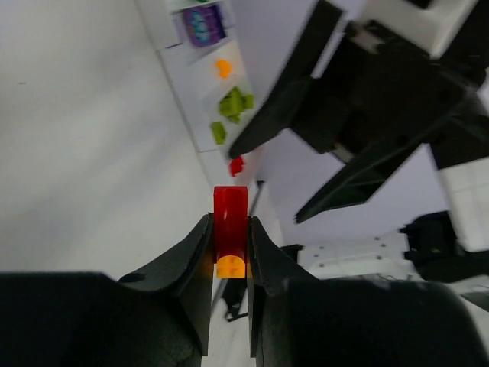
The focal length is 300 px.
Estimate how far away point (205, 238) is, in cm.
11.0
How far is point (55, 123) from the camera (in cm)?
29.0
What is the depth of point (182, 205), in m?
0.479
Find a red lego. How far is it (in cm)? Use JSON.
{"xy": [230, 208], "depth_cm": 13.8}
